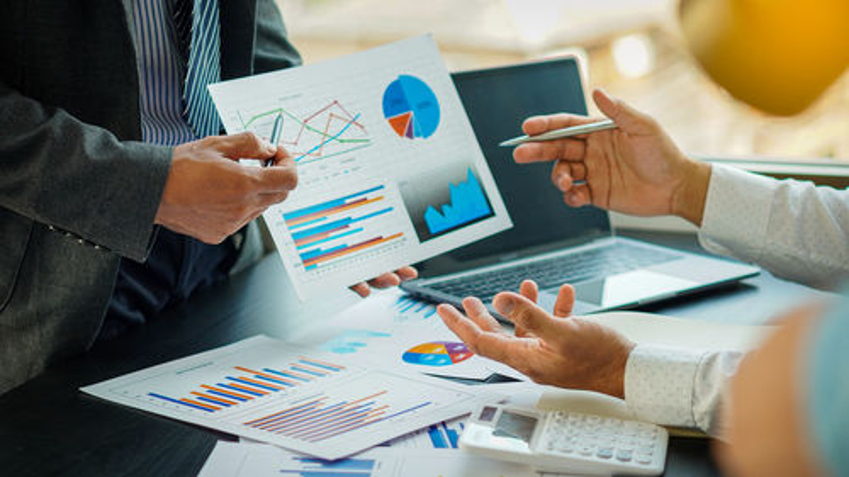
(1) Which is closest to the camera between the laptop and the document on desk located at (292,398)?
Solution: document on desk
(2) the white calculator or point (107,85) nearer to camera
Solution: white calculator
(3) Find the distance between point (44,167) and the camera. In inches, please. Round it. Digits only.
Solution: 39
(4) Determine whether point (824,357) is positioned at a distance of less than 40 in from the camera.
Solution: Yes
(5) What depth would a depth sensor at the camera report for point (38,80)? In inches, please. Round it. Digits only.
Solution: 42
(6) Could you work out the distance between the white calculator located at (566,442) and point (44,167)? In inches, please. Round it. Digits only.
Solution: 19
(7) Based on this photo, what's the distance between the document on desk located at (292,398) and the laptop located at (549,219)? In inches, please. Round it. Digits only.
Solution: 18
